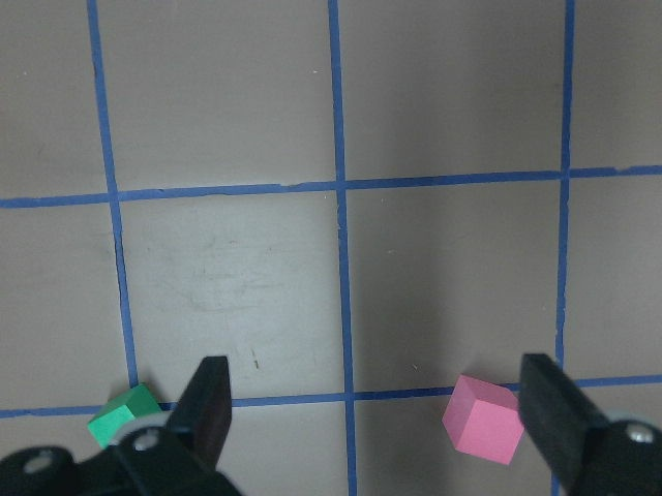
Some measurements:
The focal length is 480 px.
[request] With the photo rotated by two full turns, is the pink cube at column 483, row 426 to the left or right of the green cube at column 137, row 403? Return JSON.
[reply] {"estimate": "right"}
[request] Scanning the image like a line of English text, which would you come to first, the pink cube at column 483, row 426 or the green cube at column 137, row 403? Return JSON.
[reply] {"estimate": "the green cube"}
